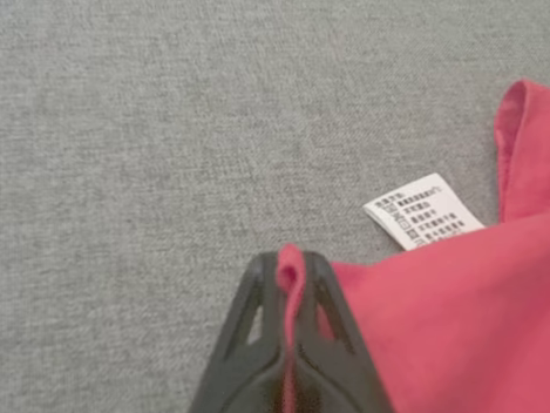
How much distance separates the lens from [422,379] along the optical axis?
0.100 metres

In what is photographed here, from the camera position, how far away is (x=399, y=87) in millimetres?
179

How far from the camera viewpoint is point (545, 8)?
0.734 ft

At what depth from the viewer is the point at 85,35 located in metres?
0.172

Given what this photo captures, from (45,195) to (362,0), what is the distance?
0.434ft

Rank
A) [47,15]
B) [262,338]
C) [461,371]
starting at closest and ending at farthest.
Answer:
[262,338] → [461,371] → [47,15]

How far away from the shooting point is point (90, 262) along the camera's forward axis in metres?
0.128

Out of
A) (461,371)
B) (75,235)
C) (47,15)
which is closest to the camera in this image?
(461,371)

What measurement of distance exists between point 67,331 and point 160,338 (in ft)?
0.062

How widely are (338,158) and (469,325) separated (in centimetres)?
6.5

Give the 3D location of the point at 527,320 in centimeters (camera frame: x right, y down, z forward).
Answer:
(5.0, 2.3, 11.1)

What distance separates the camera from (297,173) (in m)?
0.152

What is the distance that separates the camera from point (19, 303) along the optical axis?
0.120 m

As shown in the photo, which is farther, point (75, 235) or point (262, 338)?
point (75, 235)

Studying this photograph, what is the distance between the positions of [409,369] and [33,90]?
120mm

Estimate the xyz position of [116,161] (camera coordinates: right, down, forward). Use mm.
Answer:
(-40, -11, 145)

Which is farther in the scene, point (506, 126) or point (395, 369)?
point (506, 126)

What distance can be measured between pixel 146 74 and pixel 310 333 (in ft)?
0.357

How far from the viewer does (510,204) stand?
150mm

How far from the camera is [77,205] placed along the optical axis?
5.36 inches

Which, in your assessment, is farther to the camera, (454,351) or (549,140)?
(549,140)

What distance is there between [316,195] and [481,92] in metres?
0.074

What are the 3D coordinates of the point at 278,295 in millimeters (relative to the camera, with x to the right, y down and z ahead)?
(1, 14, 91)
